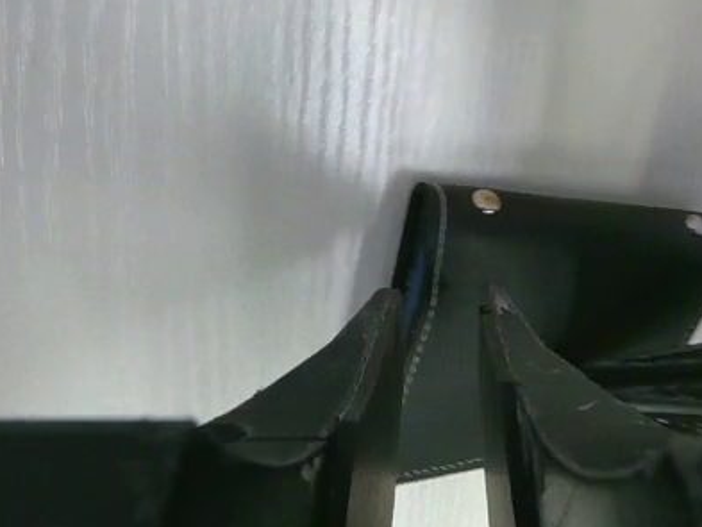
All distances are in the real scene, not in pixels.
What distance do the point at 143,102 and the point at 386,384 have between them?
6.9 cm

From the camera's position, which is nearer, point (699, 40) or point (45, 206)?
point (45, 206)

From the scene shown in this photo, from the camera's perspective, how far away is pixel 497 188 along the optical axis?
173 millimetres

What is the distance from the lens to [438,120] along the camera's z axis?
6.24 inches

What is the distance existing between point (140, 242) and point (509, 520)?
0.304 ft

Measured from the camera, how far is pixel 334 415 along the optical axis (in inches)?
3.26

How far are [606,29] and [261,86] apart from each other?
88 mm

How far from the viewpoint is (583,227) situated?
0.562ft

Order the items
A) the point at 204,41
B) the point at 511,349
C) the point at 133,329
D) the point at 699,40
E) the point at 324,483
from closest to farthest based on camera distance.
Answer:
the point at 324,483
the point at 511,349
the point at 204,41
the point at 133,329
the point at 699,40

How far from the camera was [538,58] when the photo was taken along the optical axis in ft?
0.53

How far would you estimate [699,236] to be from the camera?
0.622ft

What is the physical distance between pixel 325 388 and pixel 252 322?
0.244 ft

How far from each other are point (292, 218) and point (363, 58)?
3.8 centimetres

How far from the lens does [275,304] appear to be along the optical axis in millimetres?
164

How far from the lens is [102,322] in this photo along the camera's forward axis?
15.1 centimetres

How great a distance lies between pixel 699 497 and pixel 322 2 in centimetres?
12.5

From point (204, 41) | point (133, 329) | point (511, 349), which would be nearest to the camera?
point (511, 349)

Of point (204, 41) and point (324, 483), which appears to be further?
point (204, 41)

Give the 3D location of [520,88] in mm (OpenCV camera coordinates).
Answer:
(41, -42, 163)

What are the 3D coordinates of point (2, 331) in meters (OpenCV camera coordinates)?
(-0.067, 0.013, 0.144)

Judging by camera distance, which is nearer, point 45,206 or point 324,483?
point 324,483

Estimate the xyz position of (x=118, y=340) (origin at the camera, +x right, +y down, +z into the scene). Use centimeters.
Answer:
(-4.8, 1.6, 15.4)

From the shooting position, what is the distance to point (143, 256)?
0.15 meters
